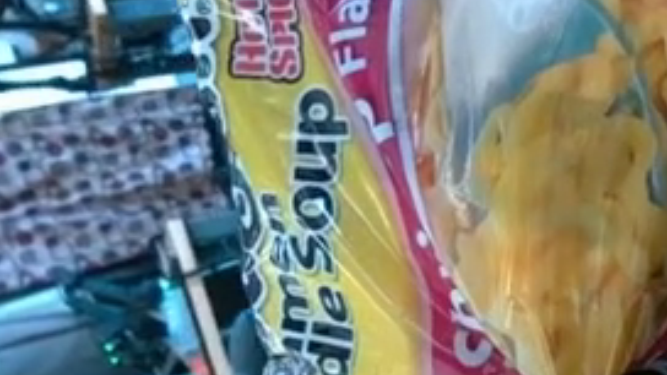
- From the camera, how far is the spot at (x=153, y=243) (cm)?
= 313
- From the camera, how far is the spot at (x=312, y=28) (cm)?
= 13
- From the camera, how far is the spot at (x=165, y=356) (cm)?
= 315
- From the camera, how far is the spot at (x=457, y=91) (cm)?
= 11
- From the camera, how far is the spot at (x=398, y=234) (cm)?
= 12
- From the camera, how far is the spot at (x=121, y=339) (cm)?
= 313
